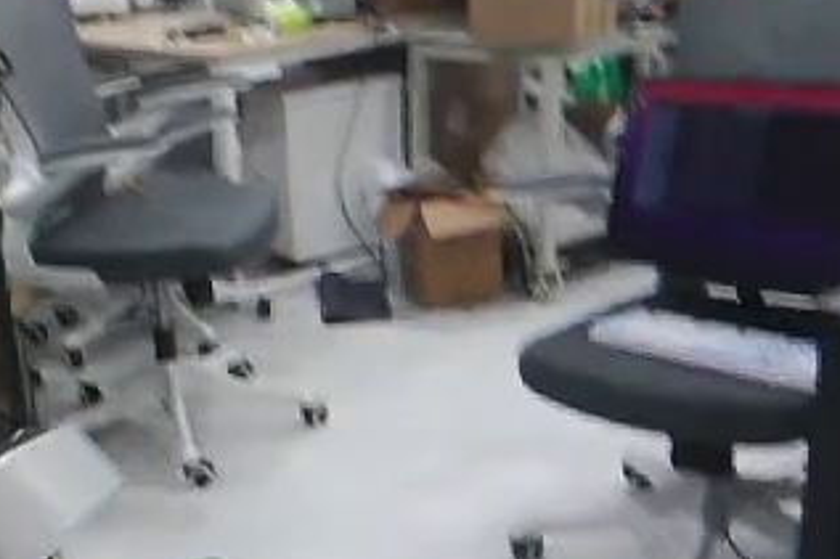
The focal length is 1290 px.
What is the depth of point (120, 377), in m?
2.999
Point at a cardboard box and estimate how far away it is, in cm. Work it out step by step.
Pixel: (449, 237)
Endpoints: (442, 197), (442, 305)
Size in pixels = 305 - 197 = 108 px
Real size ≈ 27.2 cm
Distance from the camera = focal length * real size / size in pixels = 1290 * 27.2 / 108 = 324.9 cm
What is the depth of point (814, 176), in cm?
181.6
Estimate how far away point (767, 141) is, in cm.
186.5
